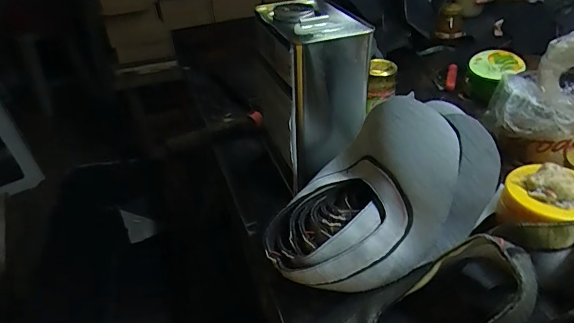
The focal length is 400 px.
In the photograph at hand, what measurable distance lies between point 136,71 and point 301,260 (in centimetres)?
167.2

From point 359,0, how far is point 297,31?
0.622 m

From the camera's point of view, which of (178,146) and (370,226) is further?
(178,146)

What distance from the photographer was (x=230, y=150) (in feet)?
2.321

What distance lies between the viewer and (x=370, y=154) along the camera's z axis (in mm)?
442

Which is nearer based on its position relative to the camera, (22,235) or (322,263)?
(322,263)

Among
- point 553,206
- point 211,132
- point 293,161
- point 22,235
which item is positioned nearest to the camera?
point 553,206

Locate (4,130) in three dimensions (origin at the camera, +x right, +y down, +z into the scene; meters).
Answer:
(-1.431, -0.158, 2.041)

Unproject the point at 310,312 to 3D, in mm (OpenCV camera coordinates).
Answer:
(25, 157, 418)

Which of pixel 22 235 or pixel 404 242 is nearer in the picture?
pixel 404 242

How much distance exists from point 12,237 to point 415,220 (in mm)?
1449

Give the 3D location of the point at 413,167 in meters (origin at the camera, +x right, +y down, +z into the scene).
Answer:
(0.123, 0.006, 0.394)

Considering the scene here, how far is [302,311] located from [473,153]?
0.236 metres

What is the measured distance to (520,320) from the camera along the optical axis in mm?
309

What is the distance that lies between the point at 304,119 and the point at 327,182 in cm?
9.6

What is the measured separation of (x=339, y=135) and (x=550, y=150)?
11.77 inches

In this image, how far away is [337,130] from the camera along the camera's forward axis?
0.540 meters

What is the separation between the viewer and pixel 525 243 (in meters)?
0.374

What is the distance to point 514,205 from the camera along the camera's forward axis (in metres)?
0.431

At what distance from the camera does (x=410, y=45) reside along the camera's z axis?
871 millimetres

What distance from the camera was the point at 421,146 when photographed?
1.279ft

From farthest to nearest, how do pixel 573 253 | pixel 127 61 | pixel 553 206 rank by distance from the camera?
1. pixel 127 61
2. pixel 553 206
3. pixel 573 253

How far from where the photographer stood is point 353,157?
0.460 m
